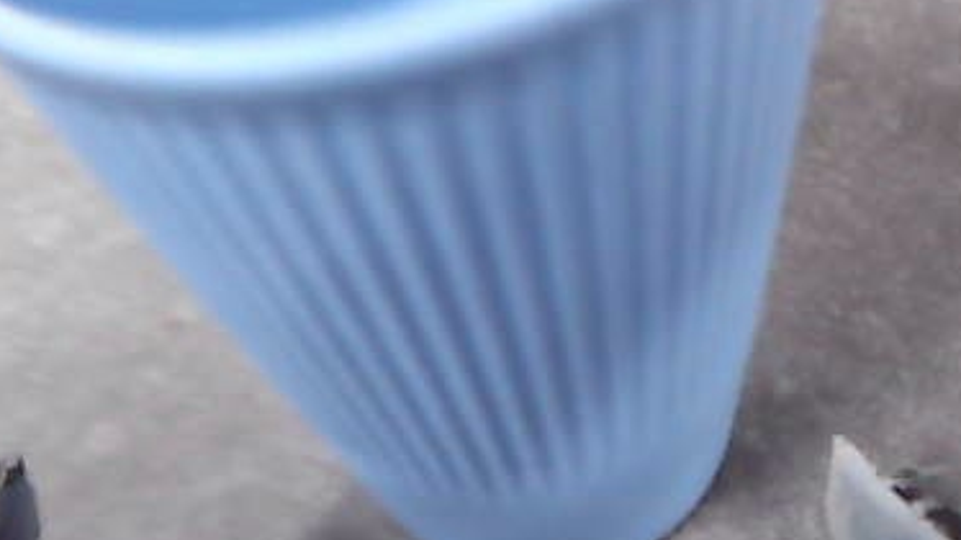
Q1. The cup at pixel 453,165 - up or down from the gripper's centerline in the wrist image?
A1. up

